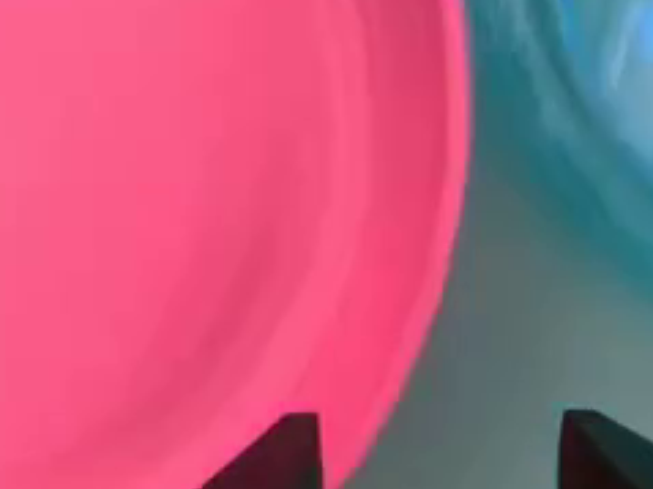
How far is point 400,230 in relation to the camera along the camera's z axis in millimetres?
155

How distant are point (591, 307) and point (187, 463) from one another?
0.257 ft

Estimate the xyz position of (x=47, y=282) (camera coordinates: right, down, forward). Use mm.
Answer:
(-52, 7, 167)

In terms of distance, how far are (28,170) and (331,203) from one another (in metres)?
0.057

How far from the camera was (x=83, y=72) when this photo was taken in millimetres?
168

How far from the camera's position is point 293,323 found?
16.0cm

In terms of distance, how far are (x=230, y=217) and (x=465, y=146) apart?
4.4cm

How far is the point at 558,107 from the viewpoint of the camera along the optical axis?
162 millimetres

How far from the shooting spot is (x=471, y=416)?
0.531 feet

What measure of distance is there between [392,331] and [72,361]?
60 millimetres

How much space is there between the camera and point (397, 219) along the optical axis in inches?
6.10

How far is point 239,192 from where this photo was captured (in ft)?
0.537

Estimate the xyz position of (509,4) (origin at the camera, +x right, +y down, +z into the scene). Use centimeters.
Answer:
(3.3, -4.3, 16.4)

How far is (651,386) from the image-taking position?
0.518 ft

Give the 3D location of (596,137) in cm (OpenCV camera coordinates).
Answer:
(4.8, -1.9, 16.0)

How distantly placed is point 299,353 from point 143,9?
0.068 metres

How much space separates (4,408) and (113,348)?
2.4cm

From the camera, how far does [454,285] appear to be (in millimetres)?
163
